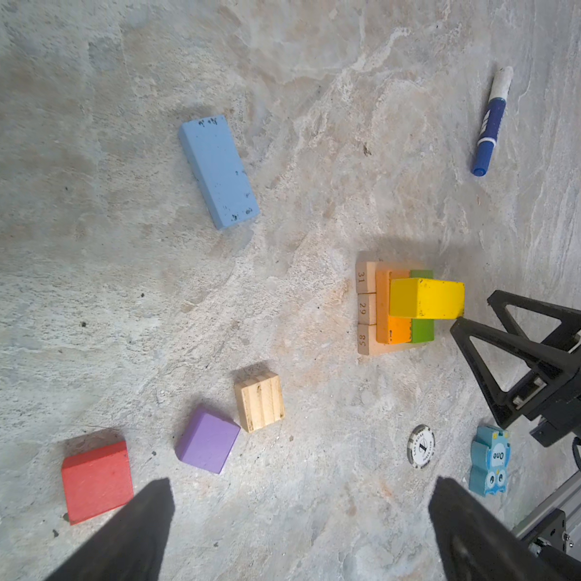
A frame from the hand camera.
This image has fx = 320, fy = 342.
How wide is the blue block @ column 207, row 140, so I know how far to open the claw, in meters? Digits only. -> 0.031
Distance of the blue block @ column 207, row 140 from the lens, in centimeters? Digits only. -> 20.2
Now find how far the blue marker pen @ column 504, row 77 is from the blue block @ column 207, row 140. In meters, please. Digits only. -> 0.375
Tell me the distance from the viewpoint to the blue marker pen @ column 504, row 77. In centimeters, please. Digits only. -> 37.7
